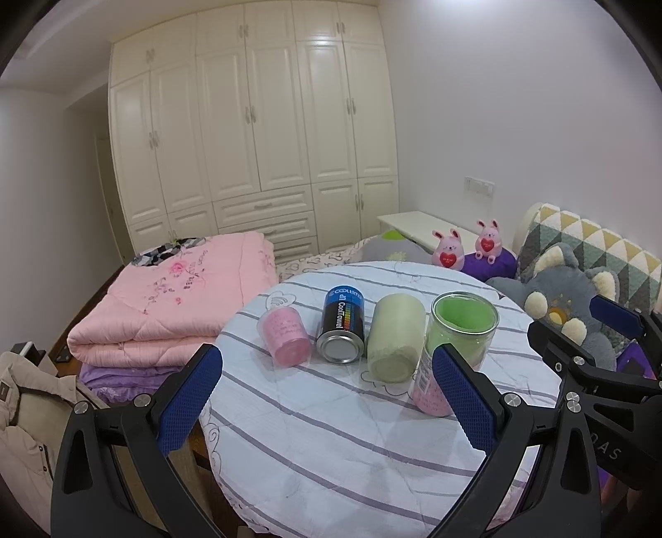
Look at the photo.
Which object, the spot at pixel x=449, y=416 or the can located at x=342, y=327, has more distance to the camera?
Answer: The can located at x=342, y=327
What's the depth to the pale green cup located at x=395, y=337?
Answer: ~28.9cm
What is the depth value of the small pink cup located at x=286, y=337?
Answer: ~32.4cm
Checking: how far is the can located at x=342, y=327 from the spot at pixel x=449, y=416?
Answer: ~17.5cm
Compare the depth of the spot at pixel x=475, y=392 and the spot at pixel x=301, y=359. Which is farther?
Answer: The spot at pixel x=301, y=359
